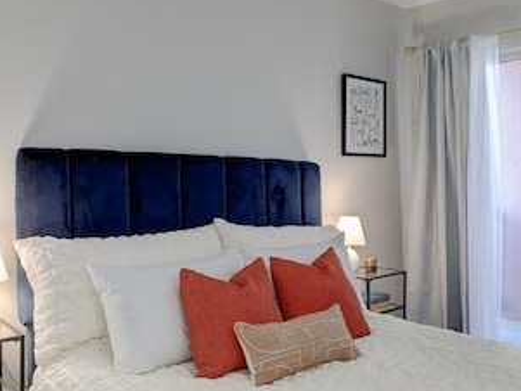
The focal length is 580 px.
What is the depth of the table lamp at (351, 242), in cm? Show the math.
Edge pixels: (341, 215), (360, 266)
Actual size ≈ 33.2 cm
Size in pixels = √((360 - 341)² + (266 - 215)²) = 54 px
Depth = focal length × actual size / size in pixels = 580 × 33.2 / 54 = 356.6 cm
